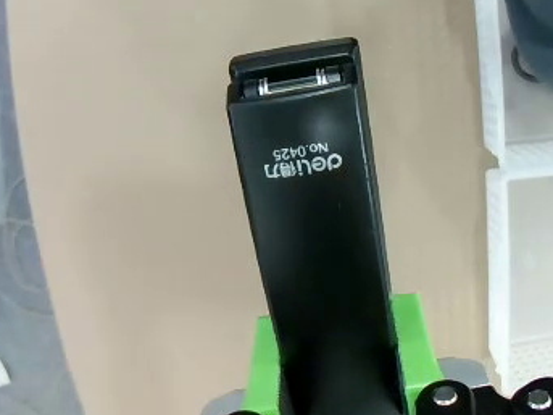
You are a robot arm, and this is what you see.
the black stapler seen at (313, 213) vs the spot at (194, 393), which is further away That's the spot at (194, 393).
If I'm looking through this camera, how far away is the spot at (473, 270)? Roughly 0.55 m.
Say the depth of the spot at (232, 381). 0.58 m from the camera.
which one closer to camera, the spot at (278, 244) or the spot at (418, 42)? I'd say the spot at (278, 244).
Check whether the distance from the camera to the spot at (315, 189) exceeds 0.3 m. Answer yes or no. No
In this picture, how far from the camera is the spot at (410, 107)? Around 0.51 m.
